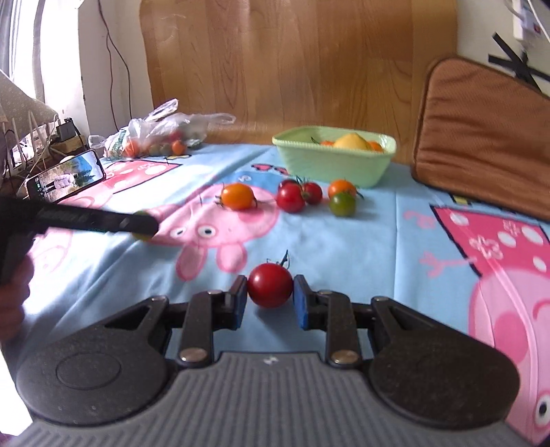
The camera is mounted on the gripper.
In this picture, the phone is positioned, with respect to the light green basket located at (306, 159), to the left.
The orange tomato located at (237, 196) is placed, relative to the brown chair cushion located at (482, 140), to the left in this shot.
